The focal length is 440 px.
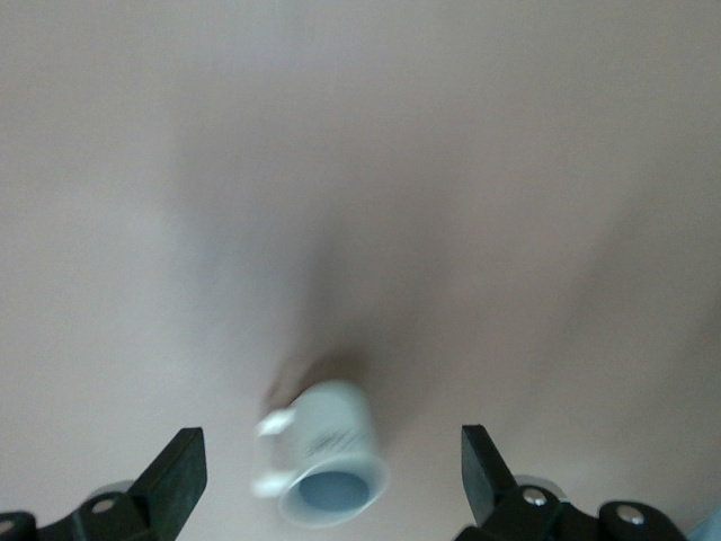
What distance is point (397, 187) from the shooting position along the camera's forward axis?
0.357 meters

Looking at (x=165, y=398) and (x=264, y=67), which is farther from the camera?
(x=165, y=398)

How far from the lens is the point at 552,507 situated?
0.099m

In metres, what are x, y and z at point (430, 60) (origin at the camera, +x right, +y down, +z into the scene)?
(0.049, -0.154, 0.315)

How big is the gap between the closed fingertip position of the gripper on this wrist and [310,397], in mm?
246

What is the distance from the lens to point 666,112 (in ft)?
1.205

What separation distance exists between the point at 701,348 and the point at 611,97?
346 mm

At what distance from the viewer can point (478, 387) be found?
483 millimetres

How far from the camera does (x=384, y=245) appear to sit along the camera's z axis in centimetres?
38.1

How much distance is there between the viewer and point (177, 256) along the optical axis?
35.1 cm

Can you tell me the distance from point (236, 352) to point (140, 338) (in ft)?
0.269

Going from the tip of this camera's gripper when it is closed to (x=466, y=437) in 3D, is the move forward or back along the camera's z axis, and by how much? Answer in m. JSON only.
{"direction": "back", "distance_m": 0.026}

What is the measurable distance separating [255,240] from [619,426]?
1.689 ft

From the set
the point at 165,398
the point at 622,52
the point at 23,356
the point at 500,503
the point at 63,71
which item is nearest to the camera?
the point at 500,503

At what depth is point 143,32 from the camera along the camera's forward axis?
0.276 meters

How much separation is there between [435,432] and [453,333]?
5.35 inches

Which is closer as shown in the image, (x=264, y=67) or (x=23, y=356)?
(x=264, y=67)

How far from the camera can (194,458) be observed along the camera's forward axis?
0.459 feet

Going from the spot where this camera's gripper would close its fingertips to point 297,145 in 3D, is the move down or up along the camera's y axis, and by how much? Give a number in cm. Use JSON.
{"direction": "up", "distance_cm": 15.5}

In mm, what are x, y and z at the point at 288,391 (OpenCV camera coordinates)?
(-74, 119, 435)

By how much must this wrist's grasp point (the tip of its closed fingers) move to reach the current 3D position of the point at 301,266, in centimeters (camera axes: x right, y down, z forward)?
(-4.2, -6.5, 21.2)

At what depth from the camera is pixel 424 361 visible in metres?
0.450

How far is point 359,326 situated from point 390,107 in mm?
198

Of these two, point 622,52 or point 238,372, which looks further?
point 238,372

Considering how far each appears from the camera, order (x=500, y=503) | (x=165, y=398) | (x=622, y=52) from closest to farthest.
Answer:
(x=500, y=503), (x=622, y=52), (x=165, y=398)

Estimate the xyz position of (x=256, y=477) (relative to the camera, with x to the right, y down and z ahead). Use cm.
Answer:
(-11.8, 22.7, 47.9)

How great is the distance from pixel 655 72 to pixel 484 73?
146 millimetres
